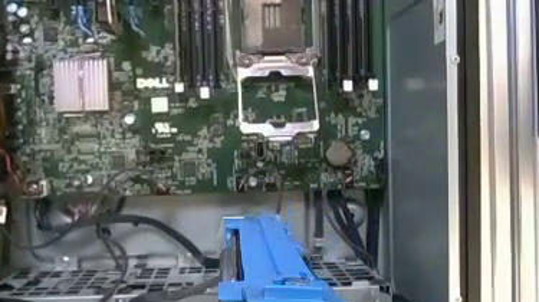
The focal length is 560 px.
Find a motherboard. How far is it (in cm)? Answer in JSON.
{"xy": [203, 16], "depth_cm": 46.0}
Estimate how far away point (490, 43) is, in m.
0.494
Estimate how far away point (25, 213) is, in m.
0.478
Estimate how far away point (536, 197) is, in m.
0.502
